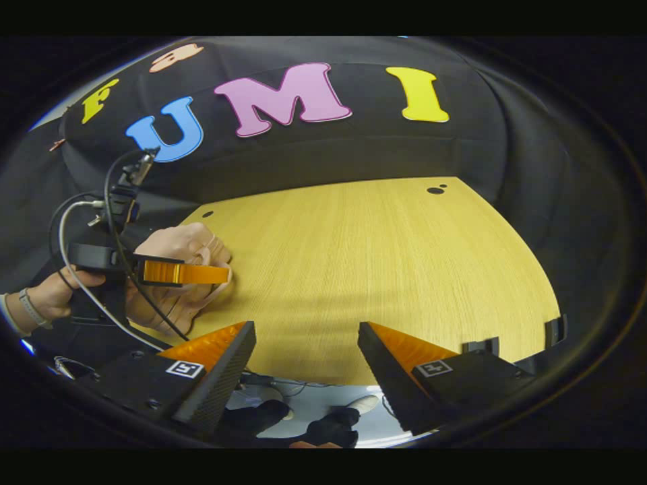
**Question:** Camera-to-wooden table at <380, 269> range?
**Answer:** 37.6 centimetres

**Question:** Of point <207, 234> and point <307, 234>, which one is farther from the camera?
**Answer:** Point <307, 234>

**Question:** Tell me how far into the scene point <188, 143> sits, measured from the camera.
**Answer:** 55.2 centimetres

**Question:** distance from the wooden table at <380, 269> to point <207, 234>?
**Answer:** 37.6 centimetres

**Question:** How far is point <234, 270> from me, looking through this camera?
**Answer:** 45.8 centimetres

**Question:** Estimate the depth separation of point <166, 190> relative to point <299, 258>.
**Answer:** 23.1 centimetres

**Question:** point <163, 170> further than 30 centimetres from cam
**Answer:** Yep

